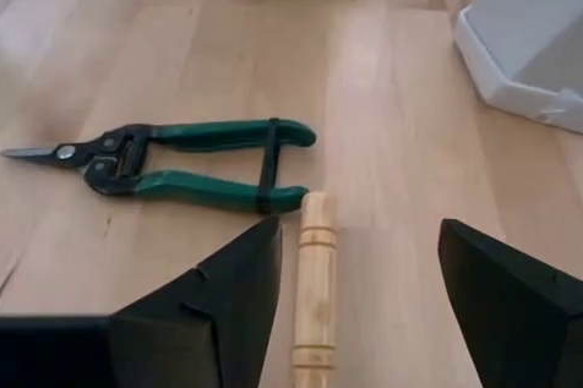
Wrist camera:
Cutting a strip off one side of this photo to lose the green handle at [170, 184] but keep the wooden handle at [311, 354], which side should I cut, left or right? left
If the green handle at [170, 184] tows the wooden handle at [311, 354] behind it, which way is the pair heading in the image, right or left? left
